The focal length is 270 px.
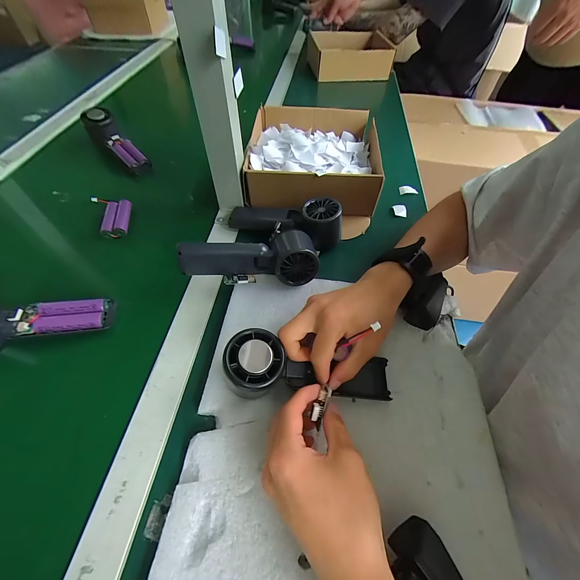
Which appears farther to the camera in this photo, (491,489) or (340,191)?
(340,191)

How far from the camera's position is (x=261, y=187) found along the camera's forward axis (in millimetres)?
408

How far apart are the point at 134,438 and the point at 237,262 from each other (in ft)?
0.68

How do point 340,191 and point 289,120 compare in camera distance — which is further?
point 289,120

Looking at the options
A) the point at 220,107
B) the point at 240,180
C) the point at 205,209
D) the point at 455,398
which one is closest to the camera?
the point at 455,398

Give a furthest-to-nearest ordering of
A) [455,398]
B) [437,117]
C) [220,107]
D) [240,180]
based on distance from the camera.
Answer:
[437,117], [240,180], [220,107], [455,398]

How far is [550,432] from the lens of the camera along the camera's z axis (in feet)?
0.65

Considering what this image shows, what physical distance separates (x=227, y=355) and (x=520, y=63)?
1.45m

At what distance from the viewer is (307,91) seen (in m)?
0.79

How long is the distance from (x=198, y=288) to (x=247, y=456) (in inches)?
7.84

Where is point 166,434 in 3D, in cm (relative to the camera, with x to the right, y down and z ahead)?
(-11.9, 13.9, 26.5)

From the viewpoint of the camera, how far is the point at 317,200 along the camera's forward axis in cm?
38.1

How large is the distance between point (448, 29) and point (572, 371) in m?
1.31

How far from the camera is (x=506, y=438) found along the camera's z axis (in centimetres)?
24.8

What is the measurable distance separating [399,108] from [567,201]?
3.202 ft

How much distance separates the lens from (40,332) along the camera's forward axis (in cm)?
30.2

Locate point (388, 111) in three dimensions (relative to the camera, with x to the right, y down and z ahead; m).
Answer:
(0.349, -0.630, 0.970)

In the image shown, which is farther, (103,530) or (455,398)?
(455,398)

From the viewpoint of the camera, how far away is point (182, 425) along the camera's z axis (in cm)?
26.8

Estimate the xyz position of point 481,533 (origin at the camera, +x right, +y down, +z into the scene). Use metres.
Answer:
(0.153, 0.194, 0.219)

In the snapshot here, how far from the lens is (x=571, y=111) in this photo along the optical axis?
2.917ft

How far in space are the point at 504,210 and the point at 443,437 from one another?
24.1cm

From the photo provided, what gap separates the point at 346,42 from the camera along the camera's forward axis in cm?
90.0
